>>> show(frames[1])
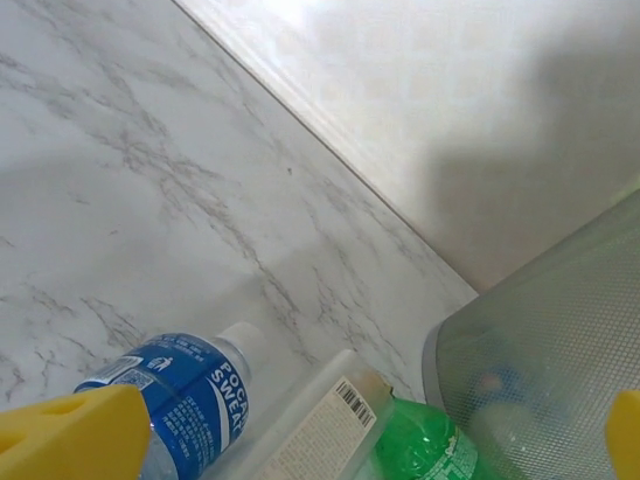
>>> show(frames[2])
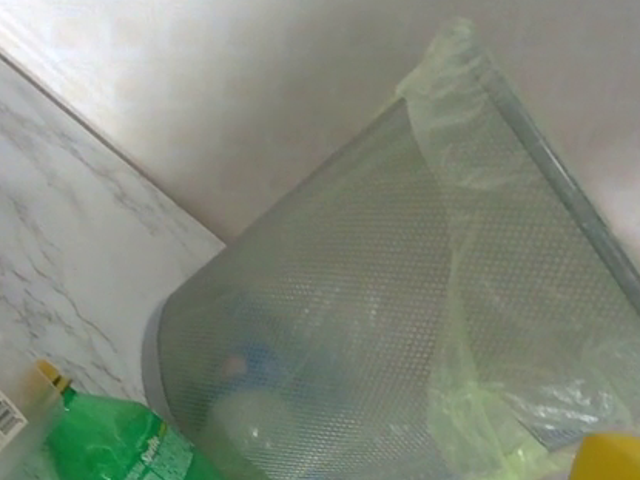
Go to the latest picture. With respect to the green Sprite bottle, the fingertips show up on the right side of the frame.
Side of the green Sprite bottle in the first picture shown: right.
